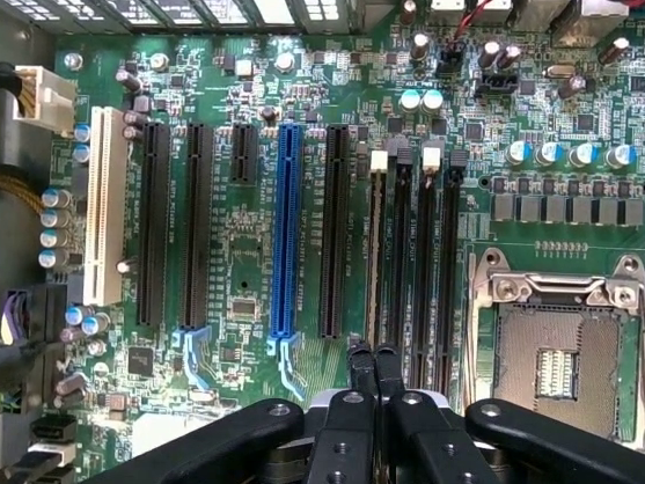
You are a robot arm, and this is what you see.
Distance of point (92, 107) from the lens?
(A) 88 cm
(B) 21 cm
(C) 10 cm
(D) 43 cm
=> B
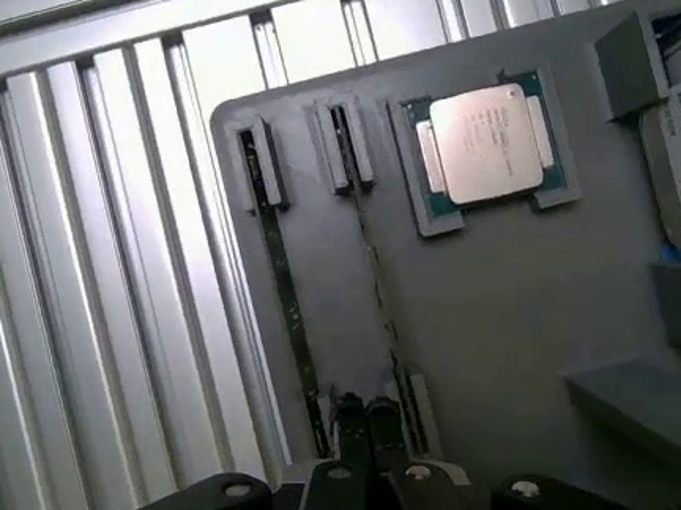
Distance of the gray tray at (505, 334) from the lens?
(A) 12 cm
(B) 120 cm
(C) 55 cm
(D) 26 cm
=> D
